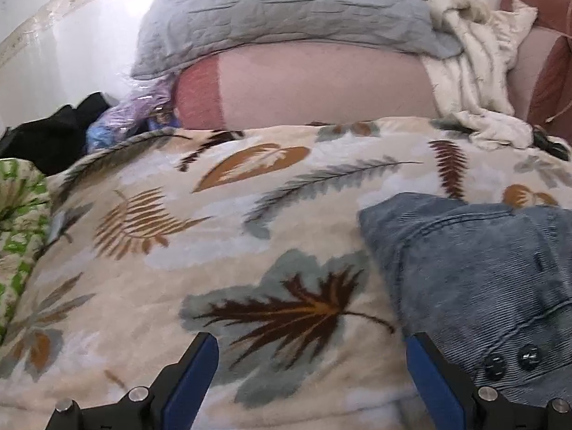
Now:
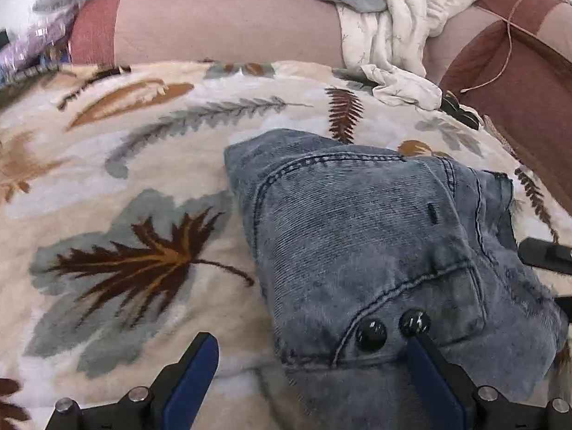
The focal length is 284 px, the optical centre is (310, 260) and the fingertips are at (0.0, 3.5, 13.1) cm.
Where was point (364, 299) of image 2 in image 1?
[490, 338]
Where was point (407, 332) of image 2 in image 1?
[523, 364]
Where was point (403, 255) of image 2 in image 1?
[519, 300]
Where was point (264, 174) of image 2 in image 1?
[402, 237]
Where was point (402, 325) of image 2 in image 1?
[519, 358]
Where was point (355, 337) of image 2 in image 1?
[484, 369]
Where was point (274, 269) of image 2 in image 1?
[419, 318]
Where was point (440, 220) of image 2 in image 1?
[545, 267]
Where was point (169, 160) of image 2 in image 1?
[307, 223]
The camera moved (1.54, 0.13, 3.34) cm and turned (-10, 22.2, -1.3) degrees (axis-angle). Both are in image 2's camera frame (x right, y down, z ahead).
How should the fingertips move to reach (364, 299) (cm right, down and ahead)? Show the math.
Same point in image 1: (490, 338)
Lens distortion: too large to triangulate
Depth ≈ 11.7 cm
Right of the camera = (x − centre x) × depth / focal length = (364 − 310) × 11.7 / 284 = 2.2 cm
Down from the camera = (y − centre y) × depth / focal length = (299 − 260) × 11.7 / 284 = 1.6 cm
Offset = (right, down, depth) − fingertips = (2.2, 1.6, 11.7) − (0.0, 3.5, 13.1) = (2.2, -1.9, -1.4) cm
Would closing now pinch that exact spot? no
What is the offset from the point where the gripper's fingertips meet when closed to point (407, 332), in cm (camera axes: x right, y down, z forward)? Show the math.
Same point in image 1: (523, 364)
Lens distortion: too large to triangulate
Depth ≈ 11.1 cm
Right of the camera ≈ 4.0 cm
Down from the camera ≈ 3.0 cm
Offset = (right, down, depth) − fingertips = (4.0, 3.0, 11.1) − (0.0, 3.5, 13.1) = (4.0, -0.5, -2.0) cm
Would closing now pinch that exact spot? maybe
